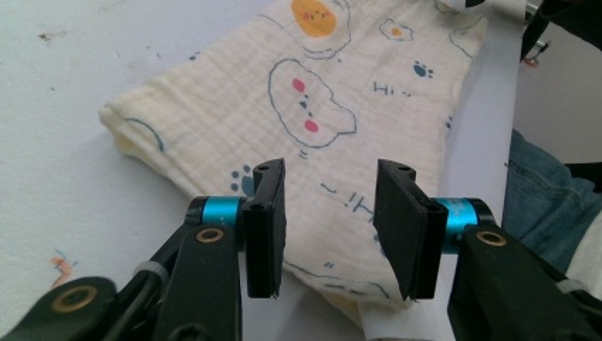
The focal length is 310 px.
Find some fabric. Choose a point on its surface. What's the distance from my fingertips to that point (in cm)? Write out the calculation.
Where the fingertips would meet: at (327, 191), depth ≈ 11.4 cm
Fabric: at (323, 88), depth ≈ 18.2 cm
Ahead = object depth - fingertip depth = 18.2 - 11.4 = 6.8 cm
Right of the fingertips ≈ 0.3 cm
Down from the fingertips ≈ -5.6 cm
Straight-line distance = √(ahead² + right² + down²) = √(6.8² + 0.3² + (-5.6)²) = 8.8 cm
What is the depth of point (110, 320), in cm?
5.1
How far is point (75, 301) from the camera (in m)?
0.05
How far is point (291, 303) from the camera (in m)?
0.12
